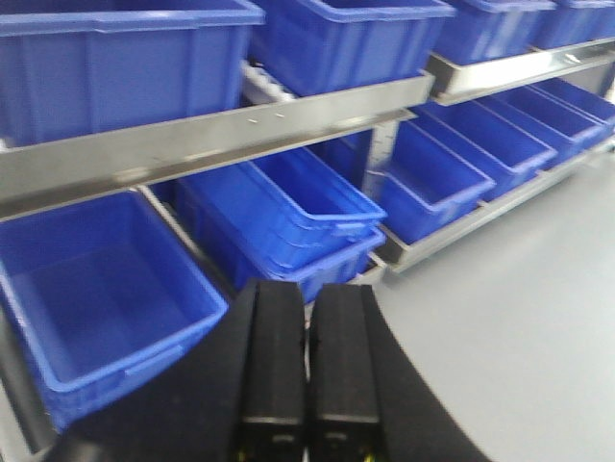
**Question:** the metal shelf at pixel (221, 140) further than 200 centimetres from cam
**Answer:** nope

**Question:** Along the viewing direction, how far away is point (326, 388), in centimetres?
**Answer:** The camera is 8.5 centimetres from point (326, 388).

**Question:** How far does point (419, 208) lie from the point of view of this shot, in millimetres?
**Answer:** Somewhere near 1357 millimetres.

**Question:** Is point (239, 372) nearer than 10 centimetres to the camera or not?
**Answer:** yep

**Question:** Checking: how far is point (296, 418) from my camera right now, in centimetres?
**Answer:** Somewhere near 8.0 centimetres.

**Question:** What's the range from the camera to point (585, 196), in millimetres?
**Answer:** Maybe 2324 millimetres.

